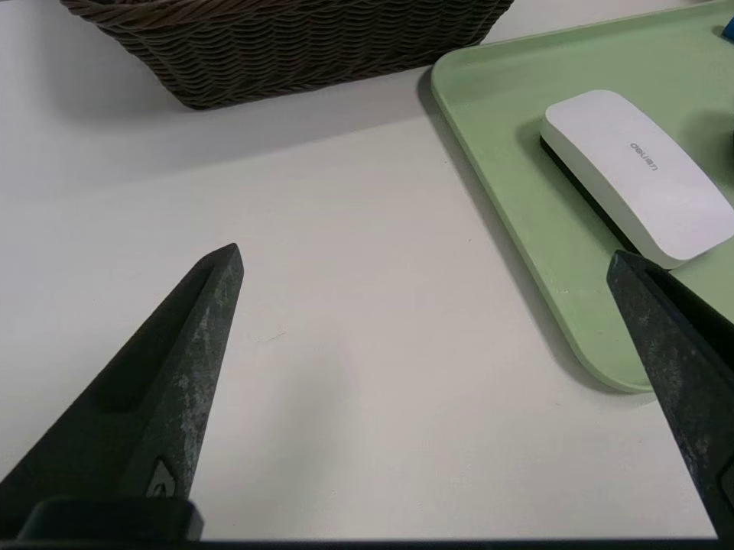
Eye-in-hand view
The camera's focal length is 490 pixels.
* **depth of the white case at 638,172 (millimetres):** 282
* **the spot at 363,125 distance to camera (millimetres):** 342
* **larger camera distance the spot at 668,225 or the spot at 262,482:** spot at 668,225
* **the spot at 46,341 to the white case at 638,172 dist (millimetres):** 343
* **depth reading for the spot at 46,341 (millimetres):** 264
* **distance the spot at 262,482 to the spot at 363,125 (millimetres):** 233
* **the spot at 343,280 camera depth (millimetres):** 283
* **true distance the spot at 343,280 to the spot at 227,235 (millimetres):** 76
